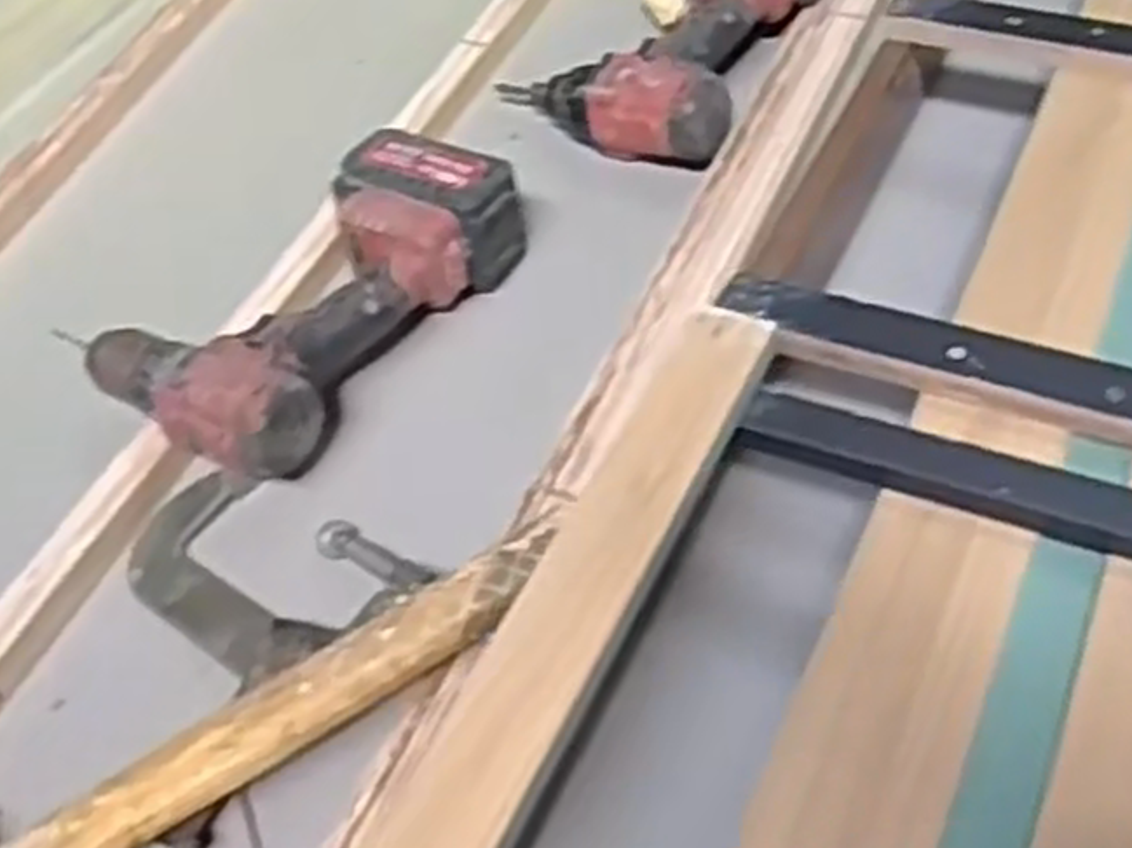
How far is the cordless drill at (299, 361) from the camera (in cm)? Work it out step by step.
Edges: (162, 430), (514, 173)
Physical span ≈ 27.0 cm
Span in pixels = √((514 − 162)² + (430 − 173)²) = 436 px
Focal length ≈ 1350 px
Depth = focal length × physical span / span in pixels = 1350 × 27.0 / 436 = 83.6 cm
